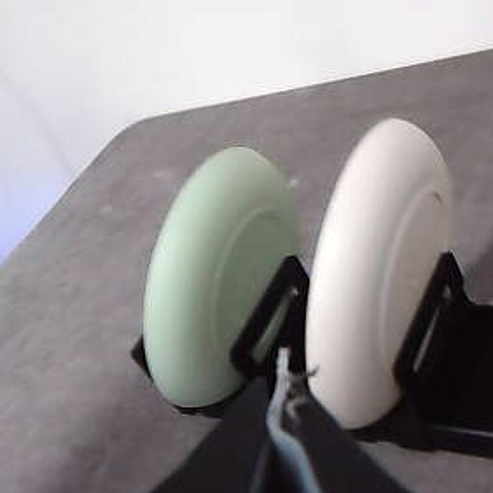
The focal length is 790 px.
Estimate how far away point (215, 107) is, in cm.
110.5
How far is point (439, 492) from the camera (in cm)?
49.9
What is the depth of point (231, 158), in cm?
55.4
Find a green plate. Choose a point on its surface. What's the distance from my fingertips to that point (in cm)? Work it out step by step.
Where the fingertips would meet: at (278, 399), depth ≈ 13.4 cm
Green plate: at (228, 231), depth ≈ 53.5 cm
Ahead = object depth - fingertip depth = 53.5 - 13.4 = 40.1 cm
Right of the fingertips ≈ -3.5 cm
Down from the fingertips ≈ -3.7 cm
Straight-line distance = sqrt(ahead^2 + right^2 + down^2) = sqrt(40.1^2 + (-3.5)^2 + (-3.7)^2) = 40.4 cm
